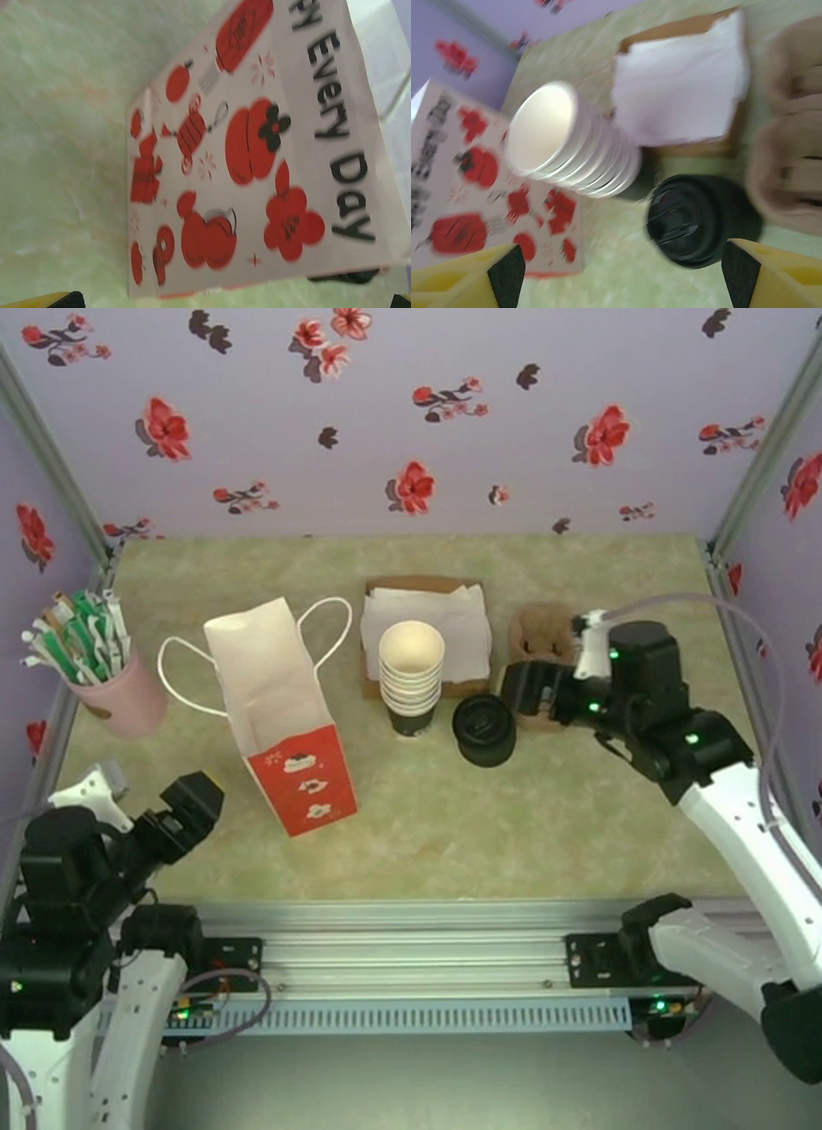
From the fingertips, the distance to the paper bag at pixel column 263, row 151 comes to 114 mm.
